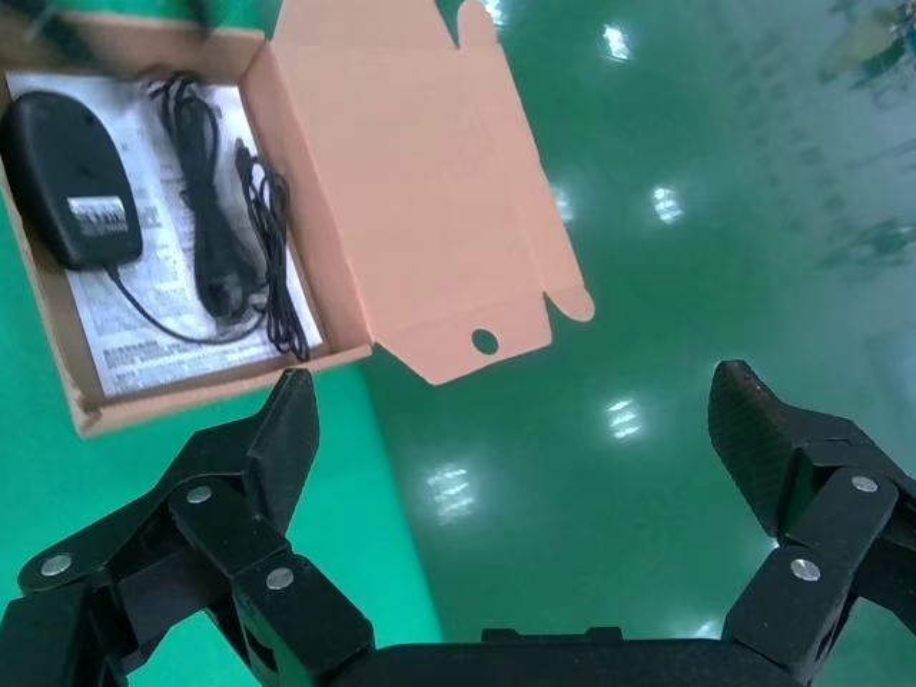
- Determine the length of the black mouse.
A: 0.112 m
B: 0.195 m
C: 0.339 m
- A: 0.112 m
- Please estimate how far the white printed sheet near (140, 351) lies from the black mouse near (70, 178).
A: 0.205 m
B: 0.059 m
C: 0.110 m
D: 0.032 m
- C: 0.110 m
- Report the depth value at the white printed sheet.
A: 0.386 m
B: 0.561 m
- A: 0.386 m
